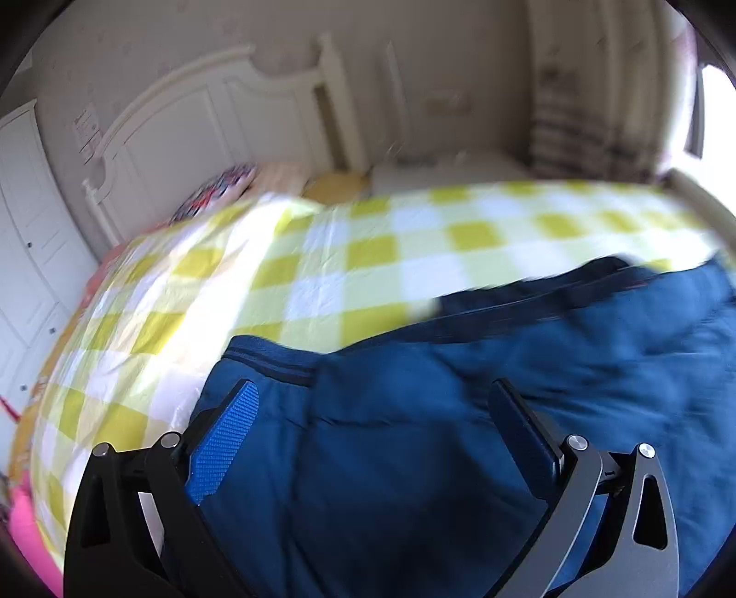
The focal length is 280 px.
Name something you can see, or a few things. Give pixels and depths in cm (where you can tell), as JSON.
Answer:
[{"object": "yellow-and-white checked cover", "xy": [322, 258], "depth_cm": 32.0}, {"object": "white headboard", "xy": [198, 120], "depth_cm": 79.7}, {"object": "large dark blue padded garment", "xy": [483, 391]}]

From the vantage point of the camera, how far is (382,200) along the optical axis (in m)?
0.403

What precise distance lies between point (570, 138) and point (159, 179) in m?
1.611

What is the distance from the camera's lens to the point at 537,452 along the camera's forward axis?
0.223ft

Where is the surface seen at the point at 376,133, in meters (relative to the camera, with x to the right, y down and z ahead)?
(0.025, -0.637, 0.915)

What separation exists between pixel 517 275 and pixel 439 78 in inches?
37.21

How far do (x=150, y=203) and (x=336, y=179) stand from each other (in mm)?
957

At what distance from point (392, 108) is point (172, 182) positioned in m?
0.990

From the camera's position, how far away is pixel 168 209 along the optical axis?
1051 mm

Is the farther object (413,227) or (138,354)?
(413,227)

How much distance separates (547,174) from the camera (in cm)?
71.2

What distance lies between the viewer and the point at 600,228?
26.8cm

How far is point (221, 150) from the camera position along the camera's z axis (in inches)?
35.62

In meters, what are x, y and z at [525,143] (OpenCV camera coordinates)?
(0.629, -0.658, 0.894)

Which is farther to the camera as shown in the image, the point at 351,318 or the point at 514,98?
the point at 514,98

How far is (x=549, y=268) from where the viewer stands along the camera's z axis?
236mm

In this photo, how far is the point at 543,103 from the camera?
1.948ft
